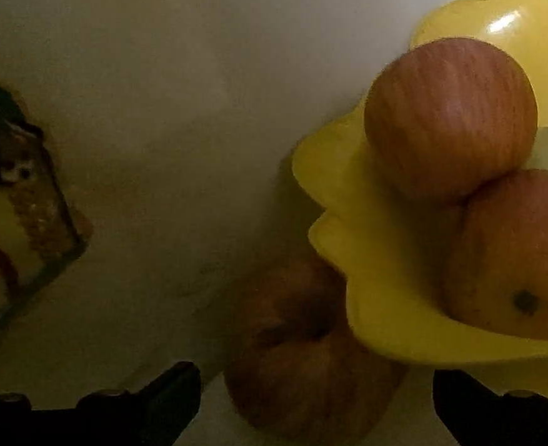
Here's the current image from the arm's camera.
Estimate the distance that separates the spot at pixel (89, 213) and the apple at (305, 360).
75 millimetres.
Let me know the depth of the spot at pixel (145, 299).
154 millimetres.
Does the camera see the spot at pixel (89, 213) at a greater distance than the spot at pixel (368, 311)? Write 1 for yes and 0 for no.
1
